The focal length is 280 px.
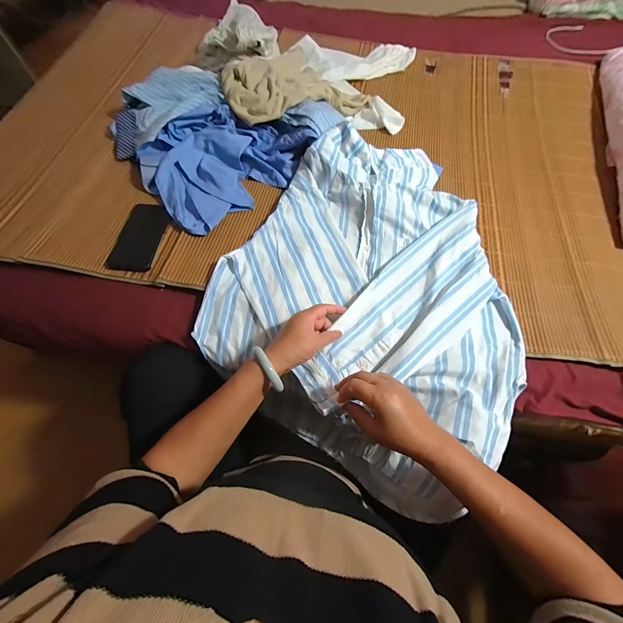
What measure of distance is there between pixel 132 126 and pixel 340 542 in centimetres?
85.7

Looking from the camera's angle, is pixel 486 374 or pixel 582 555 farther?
pixel 486 374

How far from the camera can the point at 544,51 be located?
88.0 centimetres

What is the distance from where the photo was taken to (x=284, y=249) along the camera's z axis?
21.98 inches

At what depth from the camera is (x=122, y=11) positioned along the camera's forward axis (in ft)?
2.73

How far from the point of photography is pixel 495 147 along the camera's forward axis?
734 mm

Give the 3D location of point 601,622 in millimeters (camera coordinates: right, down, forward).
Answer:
(247, 265, 241)

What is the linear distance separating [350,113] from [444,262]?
492 mm

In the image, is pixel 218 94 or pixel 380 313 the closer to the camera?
pixel 380 313

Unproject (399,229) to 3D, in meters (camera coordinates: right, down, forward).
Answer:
(0.179, -0.166, 0.577)

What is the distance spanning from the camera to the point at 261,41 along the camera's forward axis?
0.64 meters

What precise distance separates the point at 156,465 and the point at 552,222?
84.8cm

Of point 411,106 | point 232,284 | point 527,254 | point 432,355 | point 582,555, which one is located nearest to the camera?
point 582,555

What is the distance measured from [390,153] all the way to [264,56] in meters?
0.41

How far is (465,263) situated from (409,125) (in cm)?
47.3

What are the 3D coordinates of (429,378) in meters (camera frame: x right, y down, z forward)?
(0.199, 0.113, 0.477)

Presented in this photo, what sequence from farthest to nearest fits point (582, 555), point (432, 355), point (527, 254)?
point (527, 254)
point (432, 355)
point (582, 555)

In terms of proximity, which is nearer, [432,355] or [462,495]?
[462,495]

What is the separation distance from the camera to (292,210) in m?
0.59

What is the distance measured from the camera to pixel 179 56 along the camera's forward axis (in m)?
0.82

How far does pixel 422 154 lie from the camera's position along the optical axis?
0.63 metres

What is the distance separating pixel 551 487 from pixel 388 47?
1.16 m

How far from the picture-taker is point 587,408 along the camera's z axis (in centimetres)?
45.3
